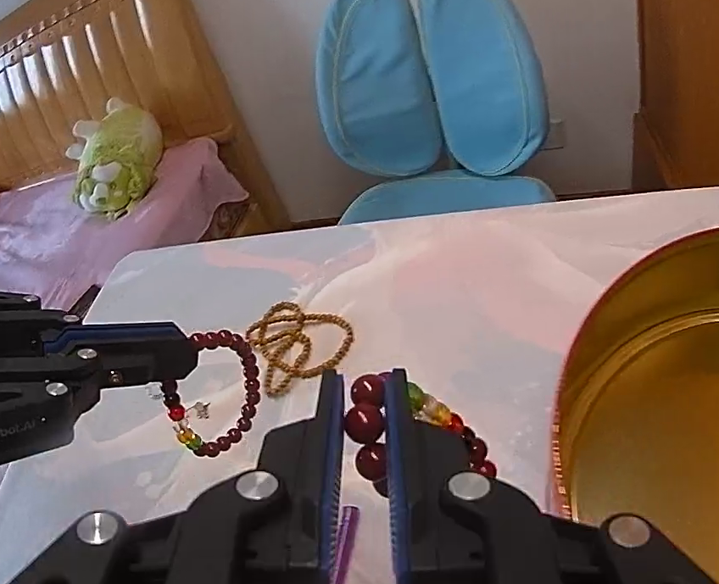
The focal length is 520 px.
- Depth of the spot at (249, 88) from the viewer in millimetres? Tell me briefly.
- It's about 1315 millimetres away.
- What's the camera's distance to the spot at (91, 217) in millimetres? Tell me briefly.
- Roughly 1204 millimetres.
- What's the camera depth reading for the spot at (14, 537) in millimetres? Tell me briefly.
- It's roughly 342 millimetres from the lens.
- Which is farther out, the spot at (575, 54) or the spot at (381, 62)? Tell me briefly.
- The more distant is the spot at (575, 54).
- Distance of the spot at (231, 522) from camera < 28 millimetres?
- No
- what is distance of the spot at (415, 127) to the camera
(in millimetres) Tell me briefly.
- Roughly 961 millimetres from the viewpoint.
- distance from the spot at (249, 88) to the spot at (14, 537) in millimetres? Tell me briefly.
- Around 1240 millimetres.
- Distance of the spot at (415, 127) relative to the spot at (381, 62) in millimetres? Tell me briefly.
- Estimated: 144 millimetres.
